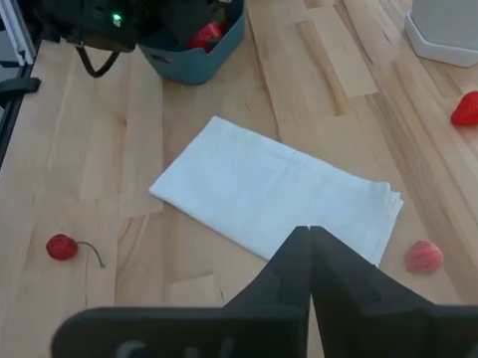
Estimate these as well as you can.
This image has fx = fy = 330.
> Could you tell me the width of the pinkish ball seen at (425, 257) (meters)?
0.03 meters.
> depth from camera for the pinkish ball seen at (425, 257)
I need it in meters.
0.27 meters.
